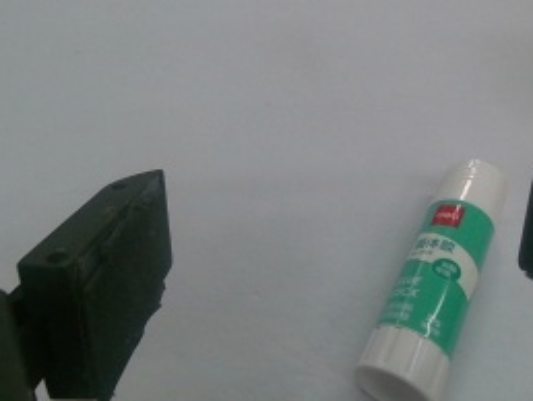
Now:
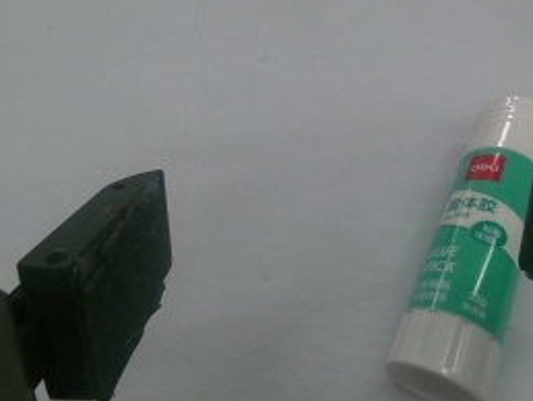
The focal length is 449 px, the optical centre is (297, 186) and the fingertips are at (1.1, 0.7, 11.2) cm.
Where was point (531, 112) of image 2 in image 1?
[489, 174]
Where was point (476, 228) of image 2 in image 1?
[436, 263]
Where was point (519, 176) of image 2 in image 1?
[474, 225]
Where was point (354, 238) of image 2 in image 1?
[334, 265]
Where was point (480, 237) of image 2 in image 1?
[439, 271]
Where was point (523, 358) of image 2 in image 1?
[468, 377]
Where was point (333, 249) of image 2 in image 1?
[316, 272]
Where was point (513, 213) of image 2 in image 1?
[467, 254]
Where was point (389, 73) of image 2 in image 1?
[374, 128]
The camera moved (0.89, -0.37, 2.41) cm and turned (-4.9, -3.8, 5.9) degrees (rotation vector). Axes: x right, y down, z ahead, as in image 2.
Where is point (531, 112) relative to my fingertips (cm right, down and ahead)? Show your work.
Same point in image 1: (489, 174)
Lens distortion: small
Corrected for the turn = (489, 174) rotated by (4.9, 3.8, -5.9) degrees = (523, 112)
Disparity in x = 523 − 531 = -8 px, too small to triangulate
Depth ≈ 14.3 cm
Right of the camera = (x − centre x) × depth / focal length = (531 − 297) × 14.3 / 449 = 7.5 cm
Down from the camera = (y − centre y) × depth / focal length = (112 − 186) × 14.3 / 449 = -2.4 cm
Offset = (right, down, depth) − fingertips = (7.5, -2.4, 14.3) − (1.1, 0.7, 11.2) = (6.4, -3.1, 3.1) cm
Between the fingers? no
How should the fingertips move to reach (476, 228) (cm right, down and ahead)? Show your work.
Same point in image 1: (436, 263)
Lens distortion: small
Corrected for the turn = (436, 263) rotated by (4.9, 3.8, -5.9) degrees = (473, 209)
Disparity in y = 209 − 228 = -19 px
Pixels from centre = 209 − 186 = 23 px
Depth = (focal length × move down − pixels from centre × move ahead) / disparity = (449 × (-0.37) − 23 × 2.41) / (-19) = (-166.13 − 55.43) / (-19) = -221.56 / (-19) = 11.7 cm
Right of the camera = (x − centre x) × depth / focal length = (476 − 297) × 11.7 / 449 = 4.7 cm
Down from the camera = (y − centre y) × depth / focal length = (228 − 186) × 11.7 / 449 = 1.1 cm
Offset = (right, down, depth) − fingertips = (4.7, 1.1, 11.7) − (1.1, 0.7, 11.2) = (3.6, 0.4, 0.5) cm
Between the fingers? maybe
